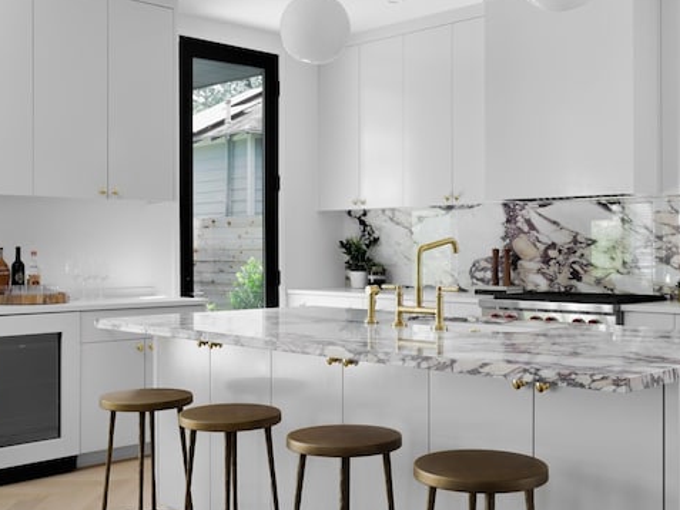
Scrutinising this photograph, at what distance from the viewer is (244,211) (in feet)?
20.4

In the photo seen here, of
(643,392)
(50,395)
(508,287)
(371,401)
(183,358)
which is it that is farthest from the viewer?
(508,287)

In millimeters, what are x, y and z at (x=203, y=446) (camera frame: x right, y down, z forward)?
(-556, 779, 3681)

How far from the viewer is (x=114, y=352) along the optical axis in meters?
4.98

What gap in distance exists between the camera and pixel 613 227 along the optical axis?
5291 millimetres

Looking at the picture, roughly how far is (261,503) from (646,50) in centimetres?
310

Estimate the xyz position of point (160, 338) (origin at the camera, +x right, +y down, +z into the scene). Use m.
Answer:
(-0.78, 0.36, 3.93)

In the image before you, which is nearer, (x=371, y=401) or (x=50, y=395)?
(x=371, y=401)

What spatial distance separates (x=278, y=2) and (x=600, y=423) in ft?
12.7

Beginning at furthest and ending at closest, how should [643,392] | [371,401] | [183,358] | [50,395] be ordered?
[50,395] > [183,358] > [371,401] > [643,392]

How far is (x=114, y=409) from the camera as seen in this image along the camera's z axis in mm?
3344

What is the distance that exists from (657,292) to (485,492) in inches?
131

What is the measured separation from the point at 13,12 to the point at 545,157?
9.87ft

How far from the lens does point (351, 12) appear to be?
18.9 feet

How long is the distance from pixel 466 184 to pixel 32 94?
2.63m

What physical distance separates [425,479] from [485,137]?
344 centimetres

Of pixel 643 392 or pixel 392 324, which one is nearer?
pixel 643 392

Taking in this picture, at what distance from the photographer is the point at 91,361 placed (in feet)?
16.0

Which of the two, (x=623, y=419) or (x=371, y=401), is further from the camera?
(x=371, y=401)

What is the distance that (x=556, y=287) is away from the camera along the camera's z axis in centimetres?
558

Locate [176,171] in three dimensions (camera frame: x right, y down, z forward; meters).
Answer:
(-1.01, -0.51, 5.55)

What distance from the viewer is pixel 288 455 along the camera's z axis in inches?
130

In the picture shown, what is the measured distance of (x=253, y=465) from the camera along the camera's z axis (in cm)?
346
